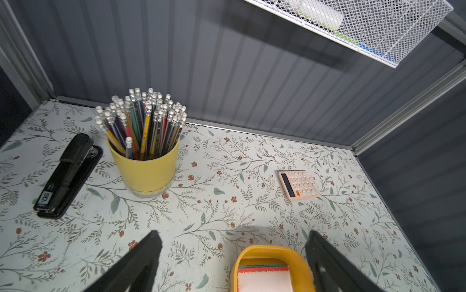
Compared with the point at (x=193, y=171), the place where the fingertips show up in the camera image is lower.
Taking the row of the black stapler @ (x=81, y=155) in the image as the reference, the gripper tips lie below it.
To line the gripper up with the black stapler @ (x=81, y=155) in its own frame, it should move 30.8 cm to the left and 7.9 cm down.
